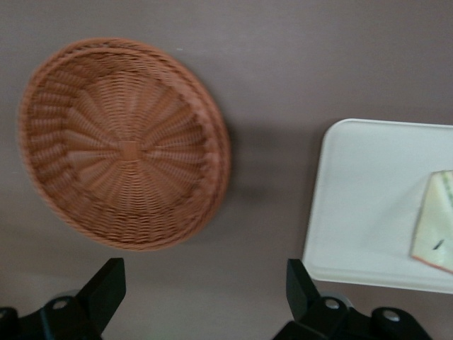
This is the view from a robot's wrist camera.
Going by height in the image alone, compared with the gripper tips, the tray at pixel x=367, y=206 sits higher.
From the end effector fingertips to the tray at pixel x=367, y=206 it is 33.4 centimetres.
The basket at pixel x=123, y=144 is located 29.6 centimetres from the end effector's fingertips.
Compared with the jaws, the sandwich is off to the right.
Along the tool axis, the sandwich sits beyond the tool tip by 24.0 centimetres.
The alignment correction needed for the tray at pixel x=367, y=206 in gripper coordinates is 22.4 centimetres right and 3.8 centimetres down.
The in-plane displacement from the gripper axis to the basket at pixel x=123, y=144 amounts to 14.1 centimetres left and 5.4 centimetres up.
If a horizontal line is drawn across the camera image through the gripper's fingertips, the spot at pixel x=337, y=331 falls below it.
